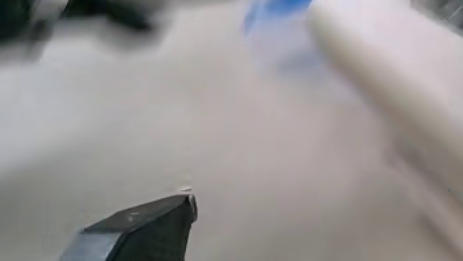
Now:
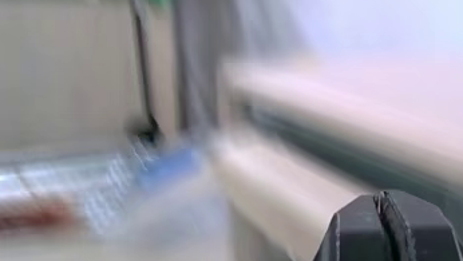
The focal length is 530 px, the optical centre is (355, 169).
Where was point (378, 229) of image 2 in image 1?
on the gripper
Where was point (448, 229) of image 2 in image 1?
on the gripper
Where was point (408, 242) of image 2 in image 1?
on the gripper
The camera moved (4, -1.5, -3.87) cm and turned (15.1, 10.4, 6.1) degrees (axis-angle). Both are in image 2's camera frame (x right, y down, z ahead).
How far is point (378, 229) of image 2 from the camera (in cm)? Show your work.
In image 1: it moves with the camera, so can't triangulate
Estimated depth ≈ 7.8 cm
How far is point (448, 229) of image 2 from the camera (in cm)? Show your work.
In image 1: it moves with the camera, so can't triangulate
Estimated depth ≈ 7.6 cm
